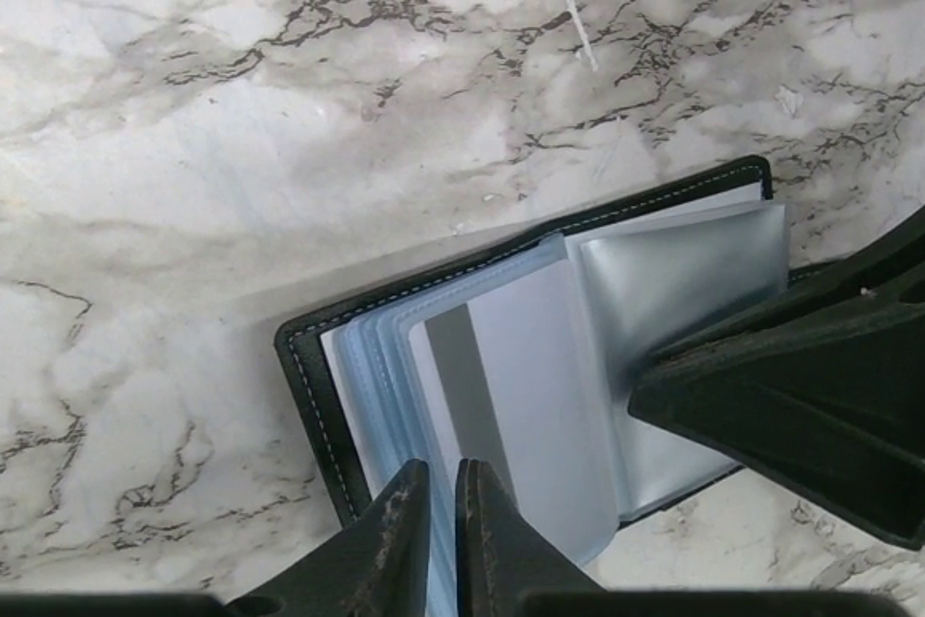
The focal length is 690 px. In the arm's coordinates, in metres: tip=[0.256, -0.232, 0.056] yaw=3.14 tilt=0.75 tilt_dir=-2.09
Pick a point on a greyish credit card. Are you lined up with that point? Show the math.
Greyish credit card: at (524, 397)
Spot straight below the gripper: (415, 446)
Error right in the image ≈ 0.033 m
Error up in the image ≈ 0.007 m
Image right, in the arm's axes = (cos(yaw), sin(yaw)) = (cos(3.14), sin(3.14)) = (-1.000, 0.002)
Image up, in the arm's axes = (-sin(yaw), cos(yaw)) = (-0.002, -1.000)
Move = error right × image right + error up × image up = 0.033 × (-1.000, 0.002) + 0.007 × (-0.002, -1.000) = (-0.033, -0.007) m
Goal = tip + move = (0.256, -0.232) + (-0.033, -0.007) = (0.223, -0.239) m
Length of the move = √((-0.033)² + (-0.007)²) = 0.034 m
Lined up (within 0.02 m)? 0.034 ≥ 0.02, so no
